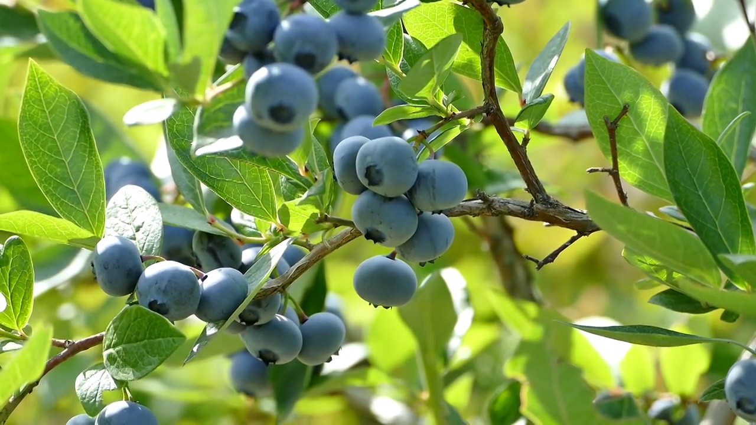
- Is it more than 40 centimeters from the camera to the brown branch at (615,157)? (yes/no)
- no
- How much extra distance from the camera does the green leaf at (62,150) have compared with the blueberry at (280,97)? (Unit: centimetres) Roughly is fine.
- Around 7 centimeters deeper.
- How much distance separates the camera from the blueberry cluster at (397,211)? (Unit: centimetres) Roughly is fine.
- The camera is 27 centimeters from the blueberry cluster at (397,211).
